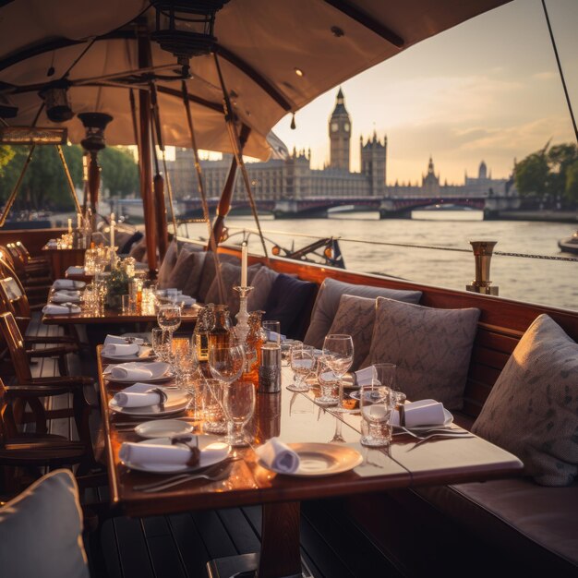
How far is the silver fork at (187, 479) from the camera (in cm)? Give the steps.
Opposite edges: (136, 491), (230, 470)
True size ≈ 21.3 cm
Size in the image = √((230 − 136)² + (491 − 470)²) = 96 px
Focal length ≈ 710 px
Distance = focal length × true size / size in the image = 710 × 21.3 / 96 = 157.5 cm
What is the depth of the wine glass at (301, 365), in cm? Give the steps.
Opposite edges: (303, 345), (299, 392)
True size ≈ 16.3 cm
Size in the image = √((303 − 299)² + (392 − 345)²) = 47 px
Distance = focal length × true size / size in the image = 710 × 16.3 / 47 = 246.2 cm
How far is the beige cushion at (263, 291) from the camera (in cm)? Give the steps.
Opposite edges: (268, 267), (249, 311)
True size ≈ 34.5 cm
Size in the image = √((268 − 249)² + (311 − 267)²) = 48 px
Distance = focal length × true size / size in the image = 710 × 34.5 / 48 = 510.3 cm
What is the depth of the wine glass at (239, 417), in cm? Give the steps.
Opposite edges: (239, 380), (239, 447)
True size ≈ 16.6 cm
Size in the image = 447 − 380 = 67 px
Distance = focal length × true size / size in the image = 710 × 16.6 / 67 = 175.9 cm
